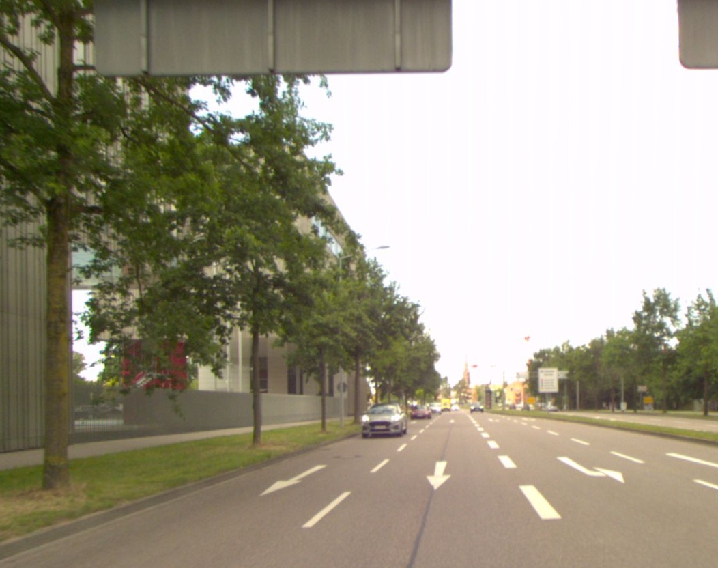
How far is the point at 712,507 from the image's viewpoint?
303 inches

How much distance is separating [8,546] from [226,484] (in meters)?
6.06

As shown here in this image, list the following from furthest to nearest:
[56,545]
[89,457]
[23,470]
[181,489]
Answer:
[89,457], [23,470], [181,489], [56,545]

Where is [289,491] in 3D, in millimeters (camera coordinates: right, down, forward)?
(-1298, 4010, 11874)

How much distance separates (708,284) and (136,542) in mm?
50405

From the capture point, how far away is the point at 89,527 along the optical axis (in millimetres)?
8523

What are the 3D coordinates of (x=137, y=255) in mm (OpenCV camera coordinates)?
(-4455, -455, 14227)

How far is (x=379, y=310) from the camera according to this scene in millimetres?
36931

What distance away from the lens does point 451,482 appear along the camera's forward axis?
11959 millimetres

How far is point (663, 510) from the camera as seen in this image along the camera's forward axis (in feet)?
25.2

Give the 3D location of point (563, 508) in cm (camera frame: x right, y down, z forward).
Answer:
(299, 323, 830)

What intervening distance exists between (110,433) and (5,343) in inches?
240

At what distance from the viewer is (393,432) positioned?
26.5 meters

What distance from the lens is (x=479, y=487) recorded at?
35.6ft

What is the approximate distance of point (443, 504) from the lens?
9.26 meters

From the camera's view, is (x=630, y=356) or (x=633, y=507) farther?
(x=630, y=356)

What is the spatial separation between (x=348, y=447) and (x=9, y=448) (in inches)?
406

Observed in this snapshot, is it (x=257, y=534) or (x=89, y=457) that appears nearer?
(x=257, y=534)

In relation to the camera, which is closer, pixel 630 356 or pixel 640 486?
pixel 640 486

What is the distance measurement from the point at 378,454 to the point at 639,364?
2124 inches

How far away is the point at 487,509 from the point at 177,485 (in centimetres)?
615

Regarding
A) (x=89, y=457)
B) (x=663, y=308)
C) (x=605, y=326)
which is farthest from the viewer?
(x=605, y=326)

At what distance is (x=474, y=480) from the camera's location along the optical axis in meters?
11.8
